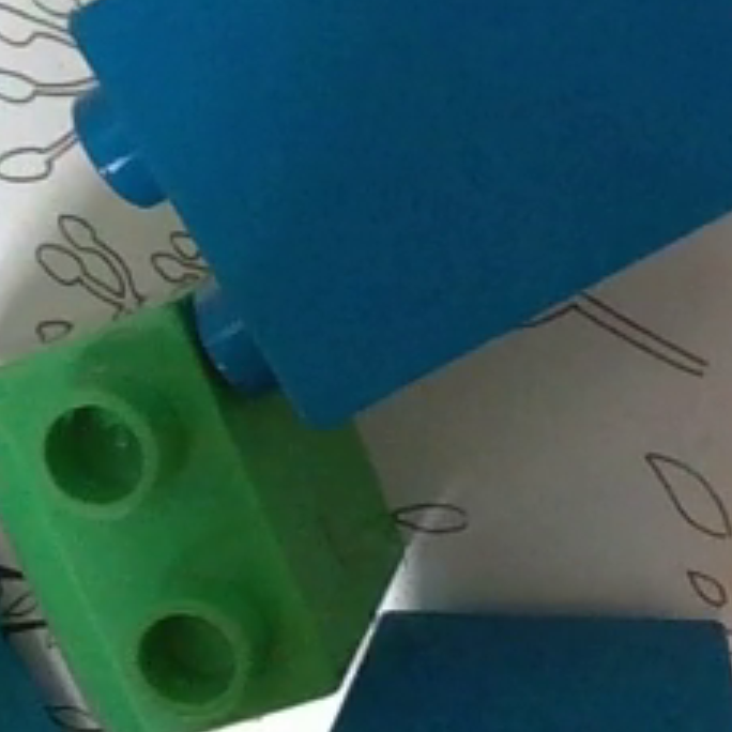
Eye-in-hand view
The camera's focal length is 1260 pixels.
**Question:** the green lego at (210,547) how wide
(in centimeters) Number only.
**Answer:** 3.0

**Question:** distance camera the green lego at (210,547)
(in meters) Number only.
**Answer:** 0.091

